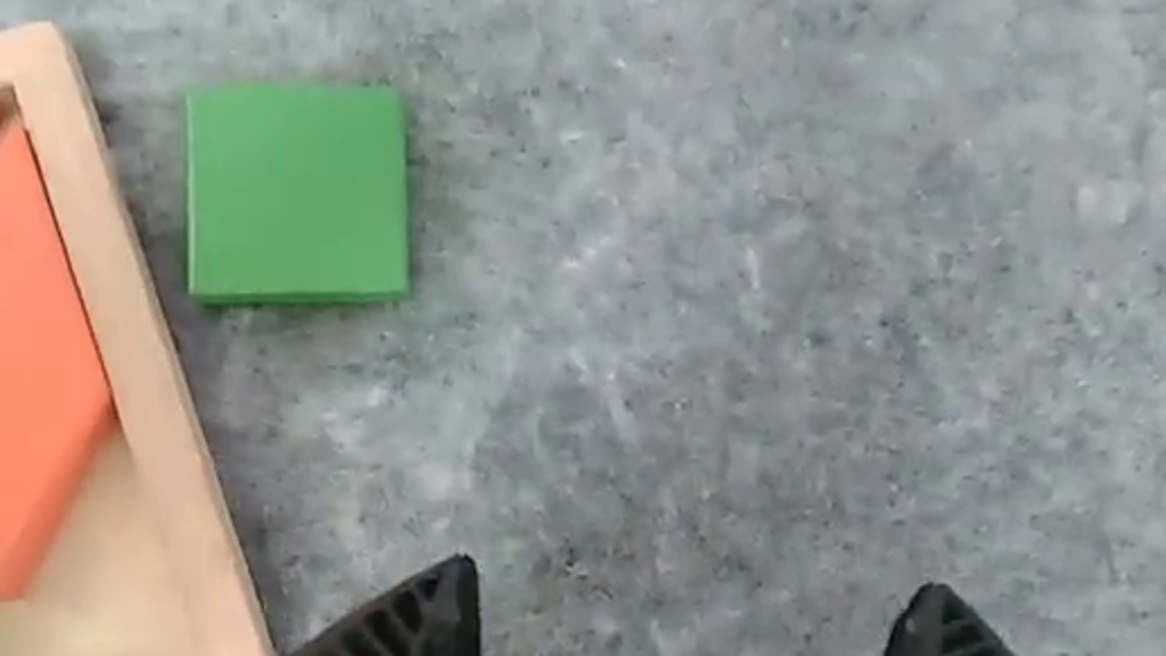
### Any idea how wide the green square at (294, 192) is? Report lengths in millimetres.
36 mm

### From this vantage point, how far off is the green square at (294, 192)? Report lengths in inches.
6.7 in

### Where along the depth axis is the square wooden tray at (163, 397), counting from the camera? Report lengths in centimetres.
16.3 cm

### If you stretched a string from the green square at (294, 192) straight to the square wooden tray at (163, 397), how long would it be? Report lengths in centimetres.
4.0 cm

